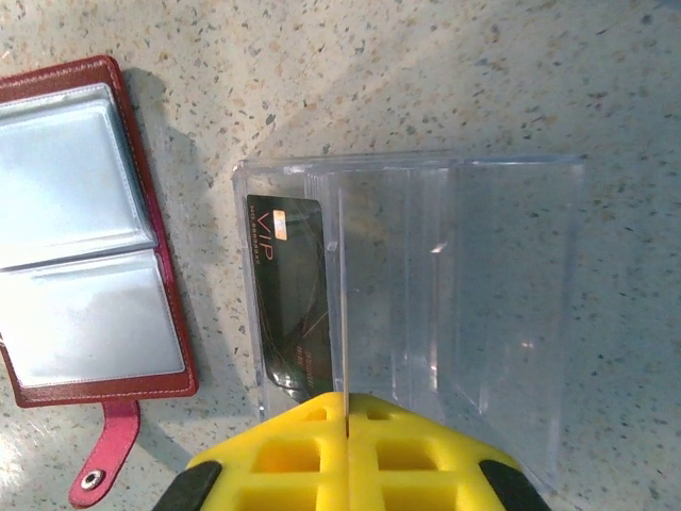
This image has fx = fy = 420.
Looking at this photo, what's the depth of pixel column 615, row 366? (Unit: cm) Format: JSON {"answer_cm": 18.0}
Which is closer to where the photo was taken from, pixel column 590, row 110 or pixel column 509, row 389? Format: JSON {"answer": "pixel column 590, row 110"}
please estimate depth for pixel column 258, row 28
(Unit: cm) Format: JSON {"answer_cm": 16.5}
